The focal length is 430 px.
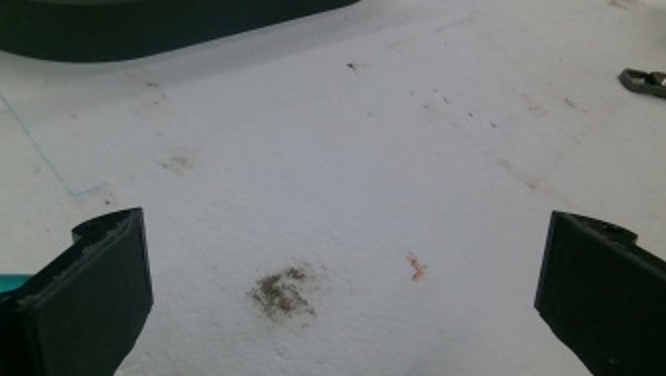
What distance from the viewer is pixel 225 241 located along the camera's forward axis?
0.161 m

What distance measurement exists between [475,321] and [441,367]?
25 mm

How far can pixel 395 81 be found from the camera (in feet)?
0.860

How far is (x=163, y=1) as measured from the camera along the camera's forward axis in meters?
0.209

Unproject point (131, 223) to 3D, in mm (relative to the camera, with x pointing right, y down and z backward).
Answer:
(-40, 7, -83)

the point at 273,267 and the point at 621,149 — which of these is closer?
the point at 273,267

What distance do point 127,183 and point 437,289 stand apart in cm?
12.9

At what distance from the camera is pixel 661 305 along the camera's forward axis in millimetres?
72

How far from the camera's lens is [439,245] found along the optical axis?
186mm

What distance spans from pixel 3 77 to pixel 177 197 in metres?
0.108

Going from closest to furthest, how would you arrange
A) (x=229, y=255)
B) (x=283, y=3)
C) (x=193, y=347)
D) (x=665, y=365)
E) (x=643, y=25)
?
(x=665, y=365) < (x=193, y=347) < (x=229, y=255) < (x=283, y=3) < (x=643, y=25)

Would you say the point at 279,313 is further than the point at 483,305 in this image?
No

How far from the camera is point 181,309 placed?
0.457ft

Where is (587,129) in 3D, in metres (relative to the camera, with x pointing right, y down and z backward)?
(0.154, -0.036, -0.278)

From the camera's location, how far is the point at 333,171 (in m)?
0.200

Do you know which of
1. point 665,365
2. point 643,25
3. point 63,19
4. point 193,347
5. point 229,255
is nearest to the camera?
point 665,365

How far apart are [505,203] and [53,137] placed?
0.674 ft

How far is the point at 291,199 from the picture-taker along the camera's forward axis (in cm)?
18.3

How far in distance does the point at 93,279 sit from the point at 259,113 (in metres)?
0.155

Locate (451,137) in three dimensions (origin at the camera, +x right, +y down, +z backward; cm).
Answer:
(6.3, -2.7, -23.9)

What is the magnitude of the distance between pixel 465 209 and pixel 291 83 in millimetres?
112

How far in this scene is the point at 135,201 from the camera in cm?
16.3

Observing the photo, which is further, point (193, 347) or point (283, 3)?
point (283, 3)
